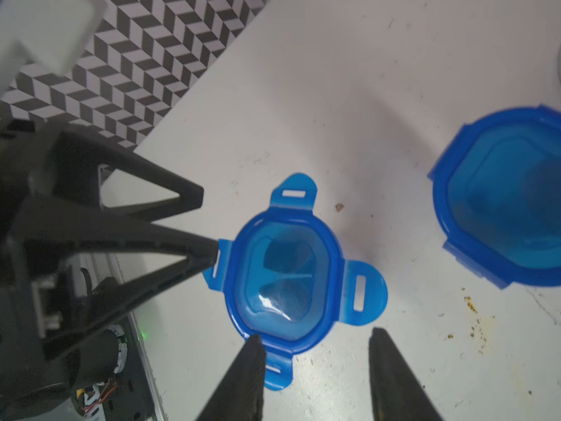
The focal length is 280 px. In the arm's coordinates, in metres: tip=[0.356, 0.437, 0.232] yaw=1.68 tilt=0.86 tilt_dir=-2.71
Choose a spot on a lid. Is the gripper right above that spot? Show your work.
Lid: at (539, 191)
Going straight down, the gripper lands at: (347, 325)
Error right in the picture ≈ 0.102 m
Error up in the picture ≈ 0.062 m
Picture right, in the arm's axes = (cos(yaw), sin(yaw)) = (cos(1.68), sin(1.68)) = (-0.109, 0.994)
Picture up, in the arm's axes = (-sin(yaw), cos(yaw)) = (-0.994, -0.109)
Move = error right × picture right + error up × picture up = 0.102 × (-0.109, 0.994) + 0.062 × (-0.994, -0.109) = (-0.073, 0.095) m
New position = tip + move = (0.356, 0.437) + (-0.073, 0.095) = (0.283, 0.532) m
Distance to move = √((-0.073)² + 0.095²) = 0.120 m
Lined up (within 0.02 m)? 0.120 ≥ 0.02, so no
